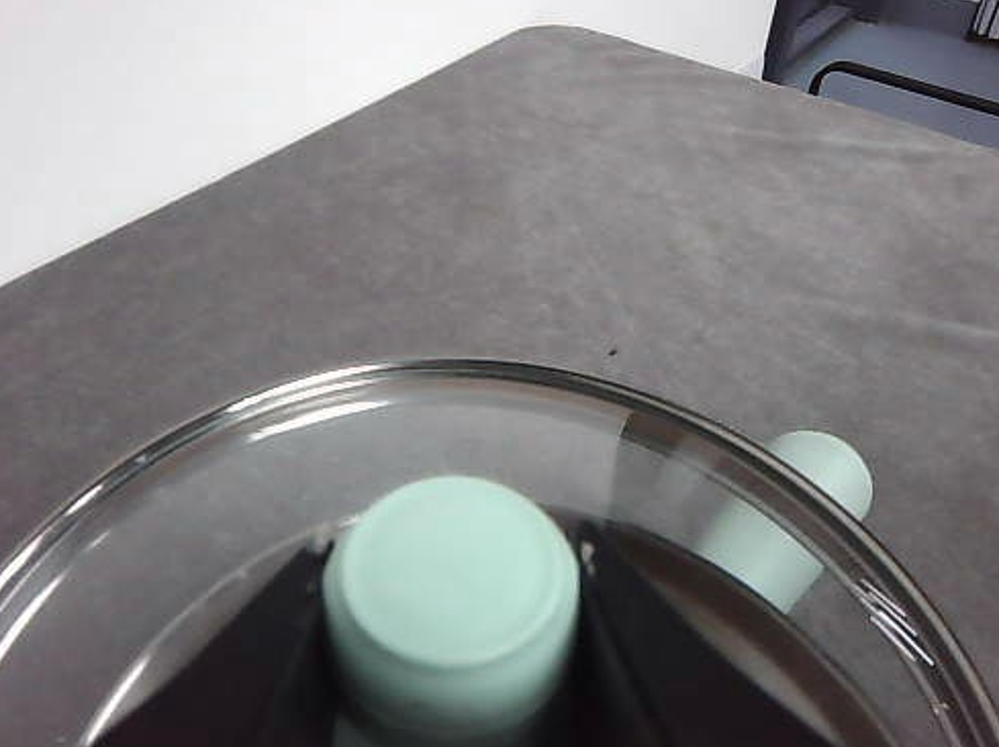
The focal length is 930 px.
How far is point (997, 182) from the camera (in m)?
0.633
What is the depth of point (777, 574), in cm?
17.2
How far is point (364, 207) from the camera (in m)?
0.586
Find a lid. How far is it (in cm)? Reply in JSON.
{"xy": [135, 572], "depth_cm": 16.5}
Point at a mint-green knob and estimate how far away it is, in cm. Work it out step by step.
Pixel: (452, 576)
Edge pixels: (451, 476), (451, 739)
Size in the image = 739 − 476 = 263 px
Real size ≈ 3.1 cm
Depth = focal length × real size / size in the image = 930 × 3.1 / 263 = 11.0 cm
